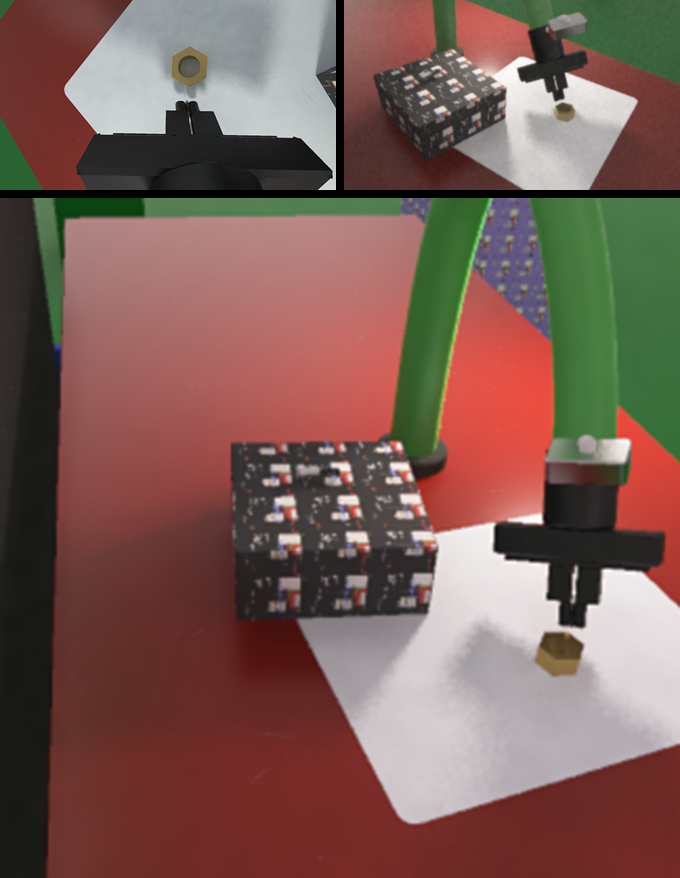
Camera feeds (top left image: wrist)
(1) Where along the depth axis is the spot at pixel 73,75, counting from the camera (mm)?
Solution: Looks like 224 mm.
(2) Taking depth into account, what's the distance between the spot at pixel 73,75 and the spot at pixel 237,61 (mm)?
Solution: Best guess: 231 mm.
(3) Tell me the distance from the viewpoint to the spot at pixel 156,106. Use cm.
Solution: Somewhere near 19.7 cm.
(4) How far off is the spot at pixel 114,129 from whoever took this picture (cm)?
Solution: About 21.4 cm.
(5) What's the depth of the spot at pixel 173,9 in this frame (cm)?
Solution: Its depth is about 18.3 cm.
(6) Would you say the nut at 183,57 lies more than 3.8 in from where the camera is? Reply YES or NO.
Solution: YES
